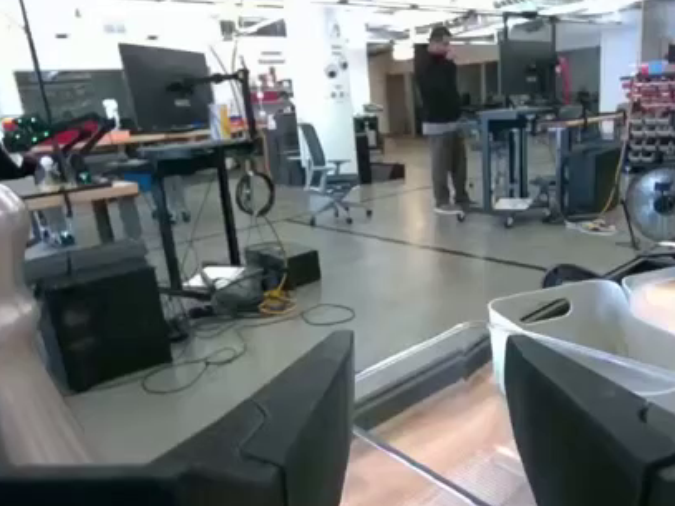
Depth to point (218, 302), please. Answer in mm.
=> around 3536 millimetres
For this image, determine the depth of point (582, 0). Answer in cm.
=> around 497.7 centimetres
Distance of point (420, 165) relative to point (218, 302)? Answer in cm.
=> around 401.3 centimetres
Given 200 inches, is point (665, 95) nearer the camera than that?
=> yes
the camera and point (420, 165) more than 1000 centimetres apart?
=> no
